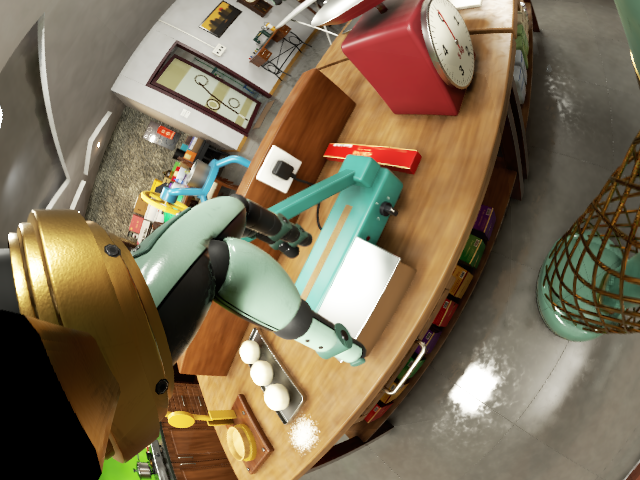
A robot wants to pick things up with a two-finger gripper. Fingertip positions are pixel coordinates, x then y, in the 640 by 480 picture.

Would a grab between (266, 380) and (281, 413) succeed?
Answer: No

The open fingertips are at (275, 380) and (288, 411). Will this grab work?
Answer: Yes

